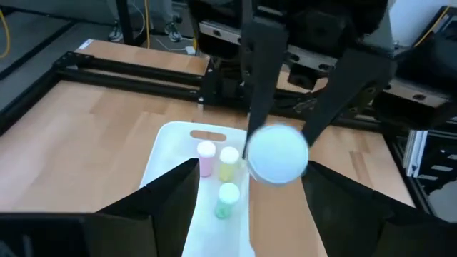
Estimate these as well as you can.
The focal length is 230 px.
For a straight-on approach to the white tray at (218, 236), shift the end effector 28 mm to the left and 192 mm down.
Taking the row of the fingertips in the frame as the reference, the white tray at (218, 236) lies below it.
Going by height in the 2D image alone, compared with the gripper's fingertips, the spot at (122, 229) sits lower.
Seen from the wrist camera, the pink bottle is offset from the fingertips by 48 mm to the left.
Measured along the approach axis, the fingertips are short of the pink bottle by 217 mm.
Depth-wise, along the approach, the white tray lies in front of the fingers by 155 mm.
